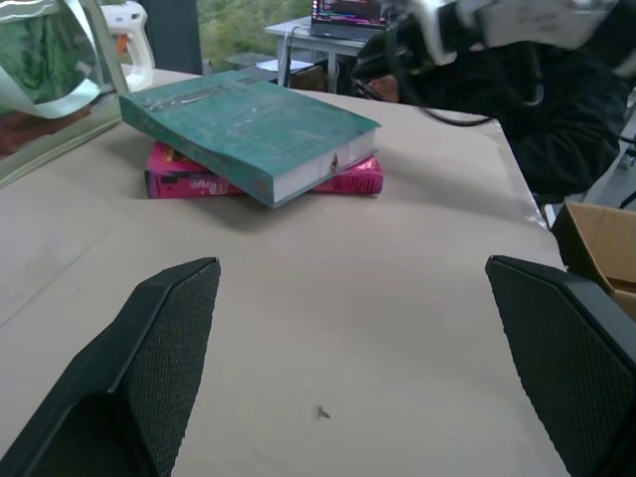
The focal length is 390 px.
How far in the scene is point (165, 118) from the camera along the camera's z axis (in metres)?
0.392

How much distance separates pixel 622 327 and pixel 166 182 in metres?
0.363

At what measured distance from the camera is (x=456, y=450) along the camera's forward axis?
199 millimetres

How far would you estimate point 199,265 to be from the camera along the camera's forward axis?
8.9cm

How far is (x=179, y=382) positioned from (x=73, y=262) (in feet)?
0.870

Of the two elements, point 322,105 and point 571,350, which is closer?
point 571,350

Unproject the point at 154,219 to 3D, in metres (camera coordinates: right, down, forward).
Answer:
(-0.142, -0.019, 0.339)

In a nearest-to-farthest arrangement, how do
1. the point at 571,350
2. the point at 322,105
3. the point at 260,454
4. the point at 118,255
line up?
the point at 571,350, the point at 260,454, the point at 118,255, the point at 322,105

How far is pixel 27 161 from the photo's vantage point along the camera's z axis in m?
0.369

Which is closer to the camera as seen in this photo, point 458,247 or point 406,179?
point 458,247

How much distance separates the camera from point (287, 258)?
0.313 m

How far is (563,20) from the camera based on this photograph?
1.026ft

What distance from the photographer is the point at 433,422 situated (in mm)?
211

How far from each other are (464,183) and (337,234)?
19.1 cm

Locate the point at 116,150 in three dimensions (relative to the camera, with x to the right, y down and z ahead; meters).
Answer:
(-0.228, -0.103, 0.438)

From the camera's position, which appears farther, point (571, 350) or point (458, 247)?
point (458, 247)

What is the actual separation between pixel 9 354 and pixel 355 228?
0.262 meters

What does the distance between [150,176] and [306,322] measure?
0.698ft

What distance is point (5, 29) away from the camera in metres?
0.346

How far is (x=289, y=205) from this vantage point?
0.378 m

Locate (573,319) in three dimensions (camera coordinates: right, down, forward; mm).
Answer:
(46, 14, 69)

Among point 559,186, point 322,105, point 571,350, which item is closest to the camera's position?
point 571,350

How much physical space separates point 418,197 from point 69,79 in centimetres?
39.3
